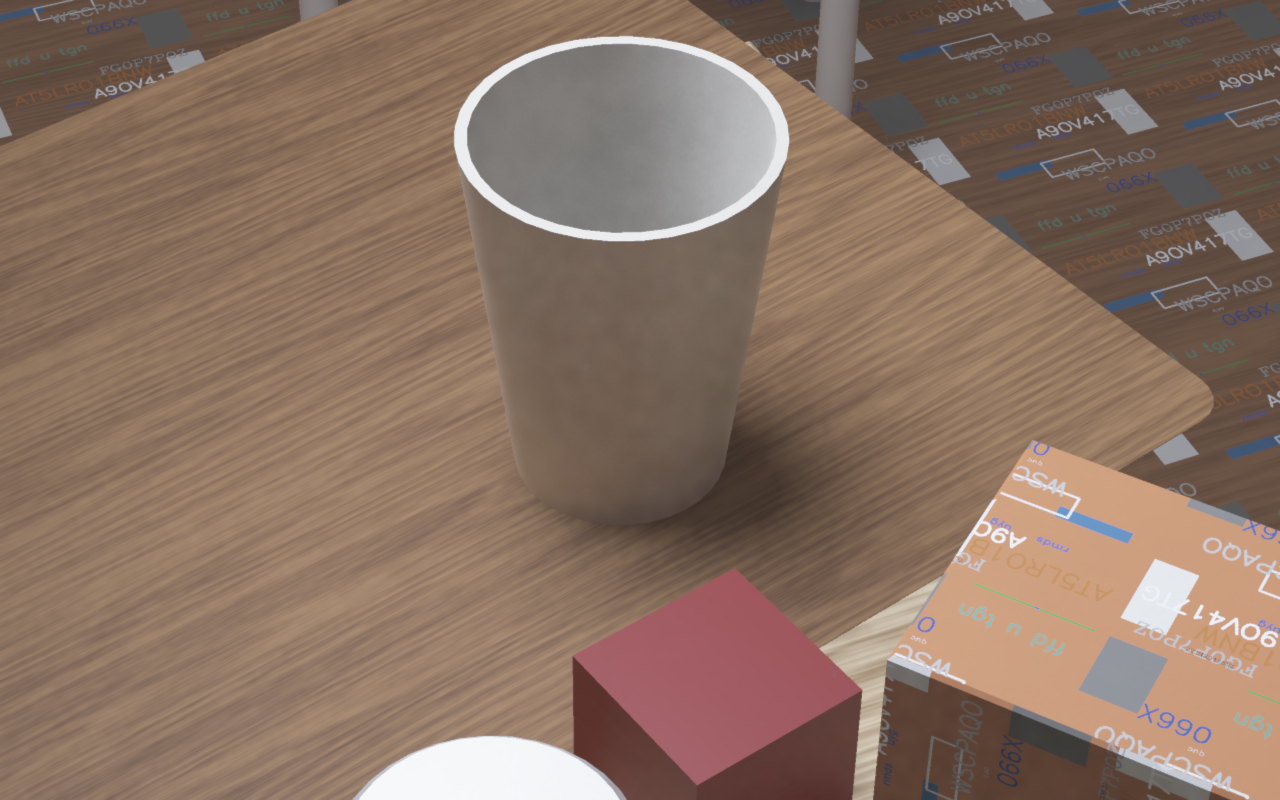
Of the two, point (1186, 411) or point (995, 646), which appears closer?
point (995, 646)

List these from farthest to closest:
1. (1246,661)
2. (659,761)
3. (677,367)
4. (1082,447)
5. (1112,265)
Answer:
1. (1112,265)
2. (1082,447)
3. (677,367)
4. (659,761)
5. (1246,661)

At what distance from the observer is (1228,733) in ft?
1.550

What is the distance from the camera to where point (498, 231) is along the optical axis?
0.671 metres

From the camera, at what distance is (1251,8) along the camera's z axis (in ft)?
8.147

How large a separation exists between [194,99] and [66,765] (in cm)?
26.5

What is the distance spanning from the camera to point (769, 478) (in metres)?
0.749

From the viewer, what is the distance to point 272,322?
79.4 centimetres

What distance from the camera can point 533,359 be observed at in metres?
0.698

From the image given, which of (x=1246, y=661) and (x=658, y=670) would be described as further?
(x=658, y=670)

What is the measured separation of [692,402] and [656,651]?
3.44 inches

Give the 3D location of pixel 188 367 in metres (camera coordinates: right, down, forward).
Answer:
(-0.125, -0.009, 0.780)

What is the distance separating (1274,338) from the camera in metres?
2.161

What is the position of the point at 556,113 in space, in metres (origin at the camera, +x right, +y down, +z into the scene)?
(-0.021, -0.073, 0.720)

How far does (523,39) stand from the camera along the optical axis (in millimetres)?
895

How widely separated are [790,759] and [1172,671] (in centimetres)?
16.3

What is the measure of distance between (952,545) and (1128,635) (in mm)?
243
